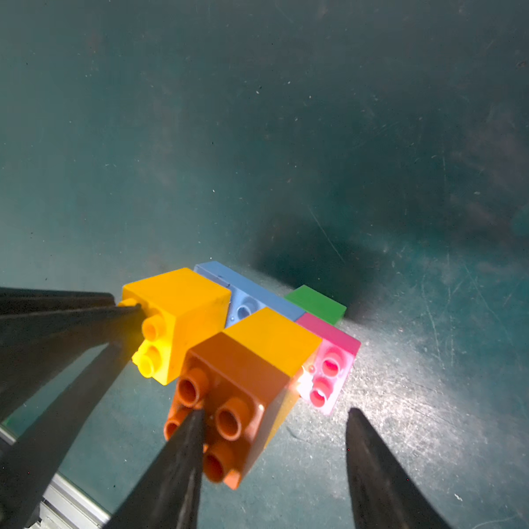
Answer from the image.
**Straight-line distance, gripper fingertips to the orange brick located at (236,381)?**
about 2.2 centimeters

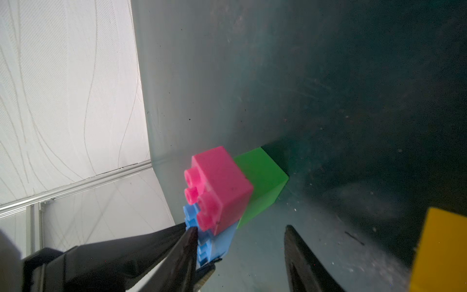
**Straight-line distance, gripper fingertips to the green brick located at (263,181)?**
about 3.4 centimeters

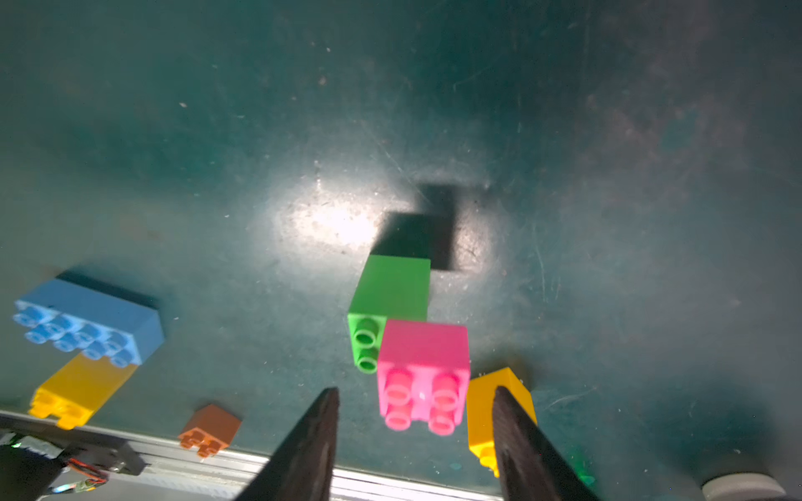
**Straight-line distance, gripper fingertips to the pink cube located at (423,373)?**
about 1.1 centimeters

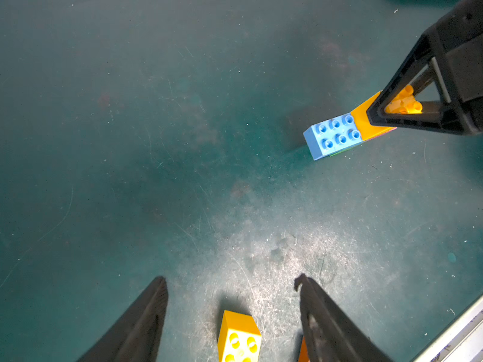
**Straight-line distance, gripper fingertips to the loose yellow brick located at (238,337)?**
about 11.4 centimeters

